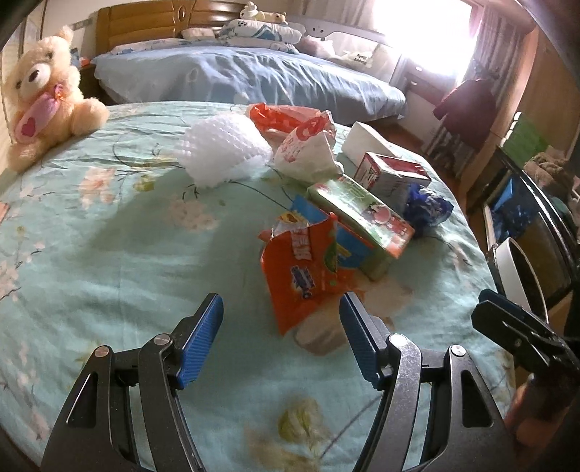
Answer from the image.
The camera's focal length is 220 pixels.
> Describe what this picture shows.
Two black gripper jaws reach over a pale green flowered cloth scattered with crumpled wrappers and small boxes, with a teddy bear and a blue-covered bed behind.
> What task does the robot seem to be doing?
Picking up wrappers and boxes
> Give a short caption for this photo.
Gripper over litter on flowered cloth
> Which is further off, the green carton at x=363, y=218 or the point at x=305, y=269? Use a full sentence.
Ranking the green carton at x=363, y=218 and the point at x=305, y=269 by depth, the farther comes out as the green carton.
